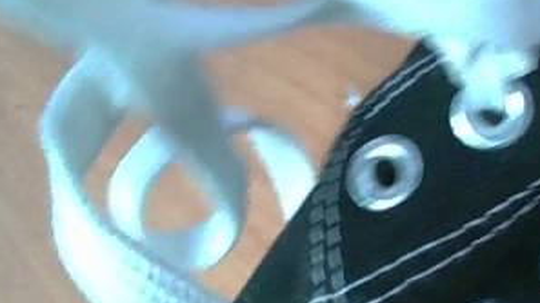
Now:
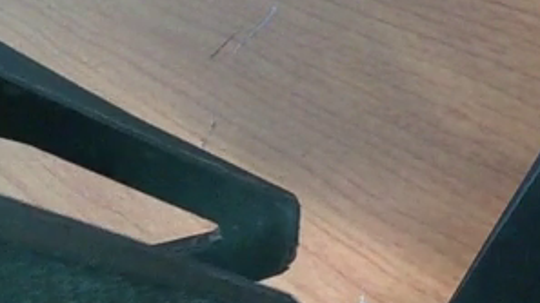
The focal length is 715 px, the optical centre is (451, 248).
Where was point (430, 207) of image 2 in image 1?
hidden
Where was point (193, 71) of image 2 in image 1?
out of view
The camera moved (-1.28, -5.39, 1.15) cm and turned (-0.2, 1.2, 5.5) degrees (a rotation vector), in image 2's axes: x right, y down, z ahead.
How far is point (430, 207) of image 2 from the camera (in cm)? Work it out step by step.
Match in image 1: hidden, so can't triangulate
Depth by eye ≈ 17.4 cm
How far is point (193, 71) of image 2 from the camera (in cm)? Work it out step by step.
Match in image 1: out of view, so can't triangulate
Depth by eye ≈ 23.7 cm
